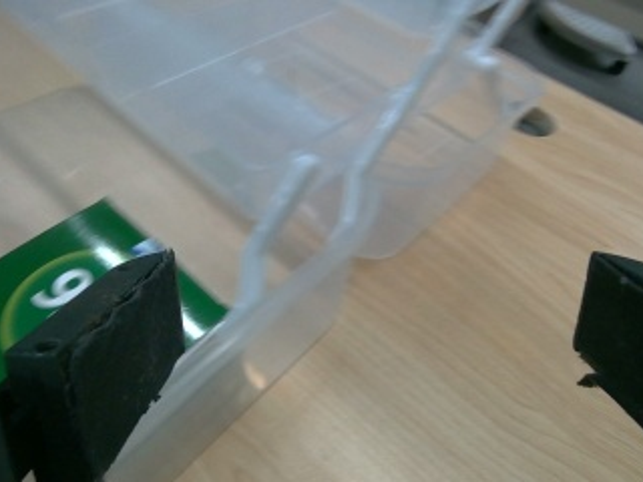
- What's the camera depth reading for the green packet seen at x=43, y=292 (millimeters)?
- 170 mm
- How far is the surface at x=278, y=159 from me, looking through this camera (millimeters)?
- 346 mm
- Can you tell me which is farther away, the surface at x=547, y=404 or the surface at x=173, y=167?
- The surface at x=173, y=167
